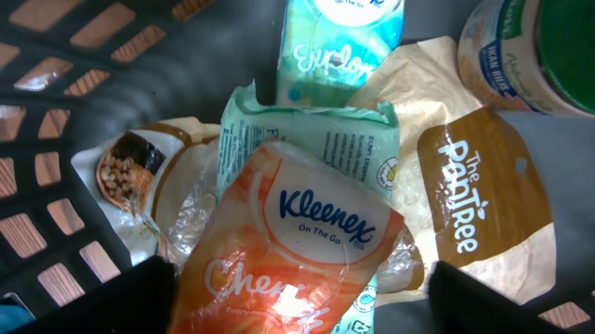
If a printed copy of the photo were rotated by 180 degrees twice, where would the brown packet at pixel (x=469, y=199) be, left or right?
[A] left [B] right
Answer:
[B] right
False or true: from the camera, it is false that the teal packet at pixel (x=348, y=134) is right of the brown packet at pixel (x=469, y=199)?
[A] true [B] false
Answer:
[A] true
